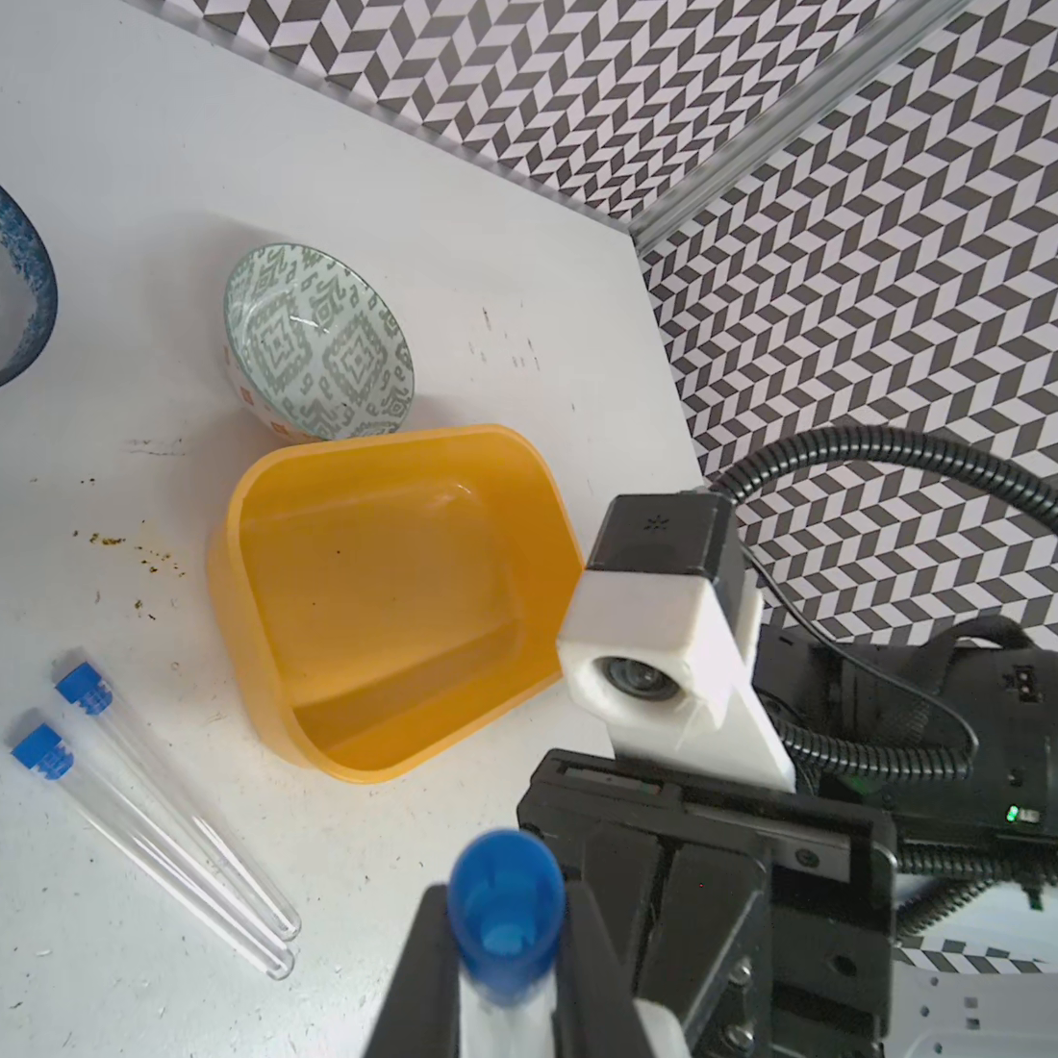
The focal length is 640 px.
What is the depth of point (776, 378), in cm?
75.9
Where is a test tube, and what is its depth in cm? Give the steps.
Pixel: (45, 754)
Opposite edges: (27, 736), (289, 973)
Apparent size = sqrt((289 - 27)^2 + (973 - 736)^2) = 353 px
Physical size ≈ 16.8 cm
Depth = focal length * physical size / apparent size = 640 * 16.8 / 353 = 30.5 cm
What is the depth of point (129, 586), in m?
0.329
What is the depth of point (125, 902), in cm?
29.2
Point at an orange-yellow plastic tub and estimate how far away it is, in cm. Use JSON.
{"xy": [391, 550], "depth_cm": 44.5}
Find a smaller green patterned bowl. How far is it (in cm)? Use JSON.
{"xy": [320, 362], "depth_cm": 43.2}
